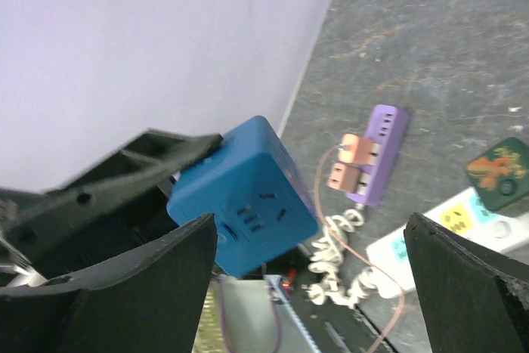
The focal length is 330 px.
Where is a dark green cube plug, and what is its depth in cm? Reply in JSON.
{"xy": [515, 184], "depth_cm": 28.9}
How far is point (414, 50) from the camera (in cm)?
51.9
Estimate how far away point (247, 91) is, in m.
0.803
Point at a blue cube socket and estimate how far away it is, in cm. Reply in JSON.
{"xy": [243, 185], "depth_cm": 16.0}
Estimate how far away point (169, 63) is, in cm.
69.2
